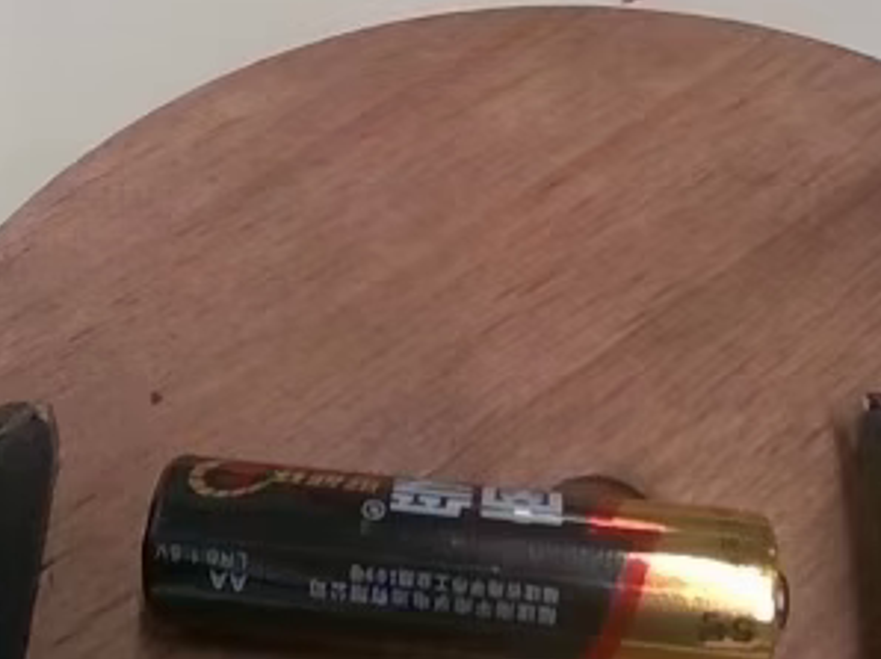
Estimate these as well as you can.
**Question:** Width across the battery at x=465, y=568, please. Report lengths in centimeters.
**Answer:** 1.3 centimeters.

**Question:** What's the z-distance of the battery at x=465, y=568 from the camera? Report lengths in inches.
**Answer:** 3.4 inches.

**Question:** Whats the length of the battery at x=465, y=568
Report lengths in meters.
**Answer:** 0.048 meters.

